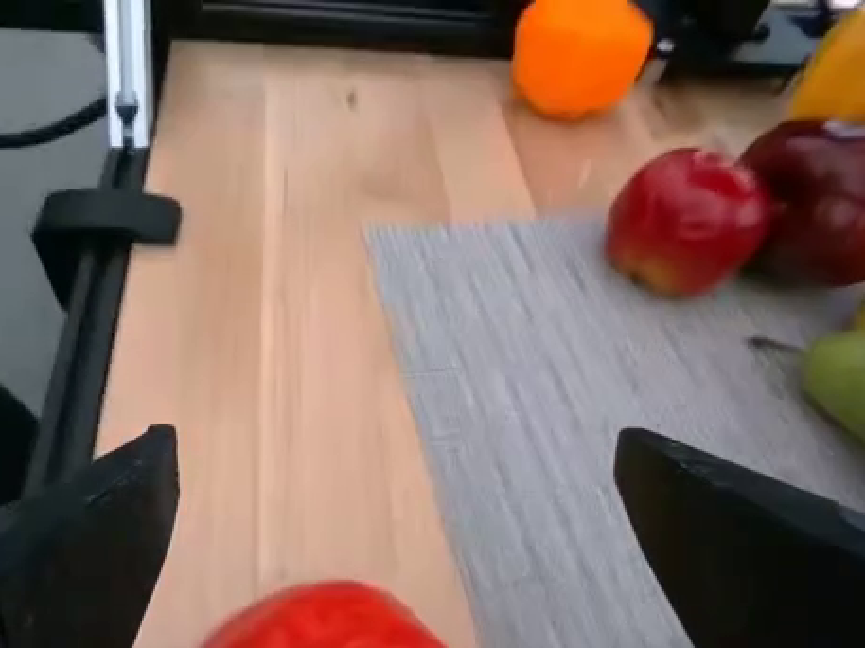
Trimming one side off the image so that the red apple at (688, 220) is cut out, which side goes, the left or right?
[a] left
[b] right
[b]
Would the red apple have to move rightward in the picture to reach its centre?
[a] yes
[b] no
[b]
